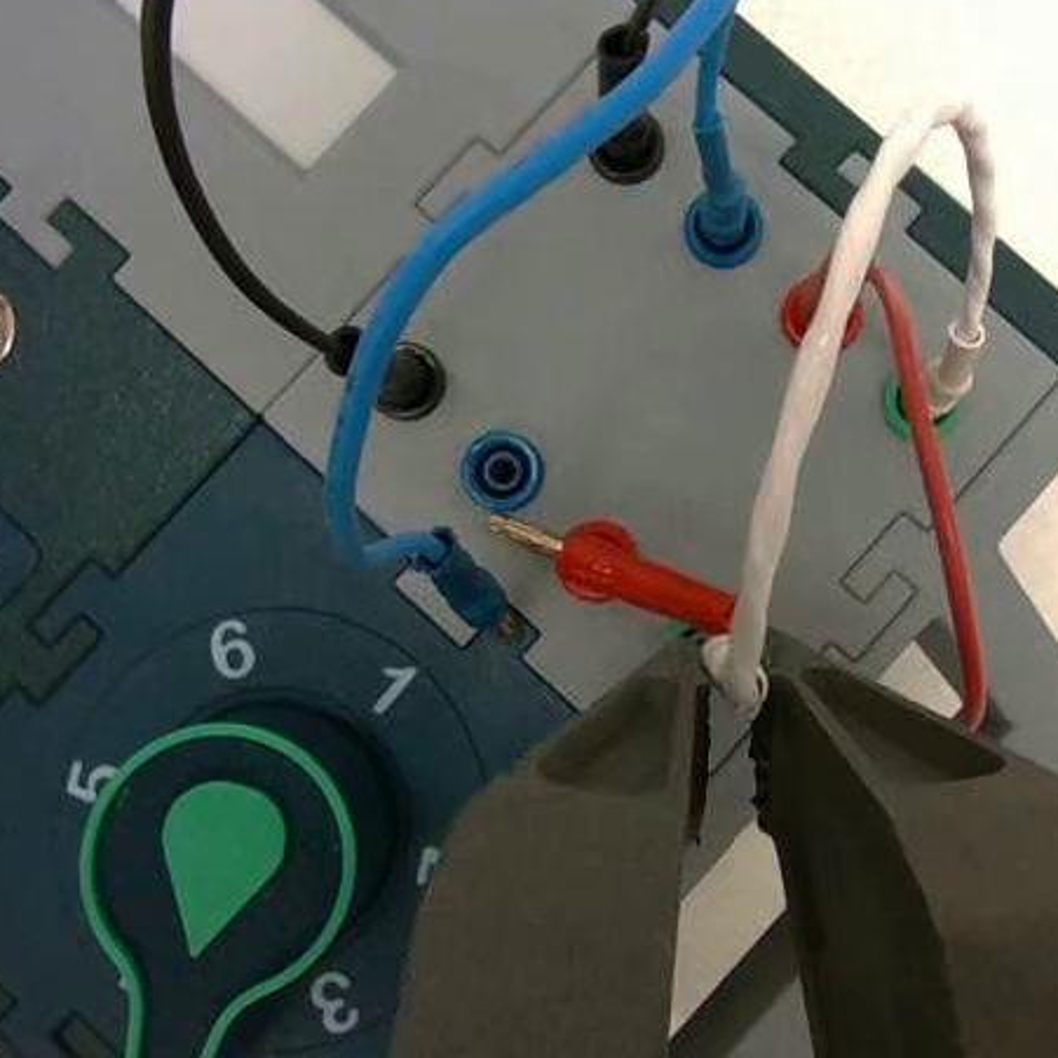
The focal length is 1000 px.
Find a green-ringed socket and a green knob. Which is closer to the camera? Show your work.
Green-ringed socket: pixel (899, 416), depth ≈ 16.9 cm
Green knob: pixel (226, 862), depth ≈ 14.7 cm
Depths: 14.7 < 16.9
Closer: green knob
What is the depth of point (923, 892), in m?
0.07
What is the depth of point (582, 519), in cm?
17.1
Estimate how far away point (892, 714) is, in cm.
10.4
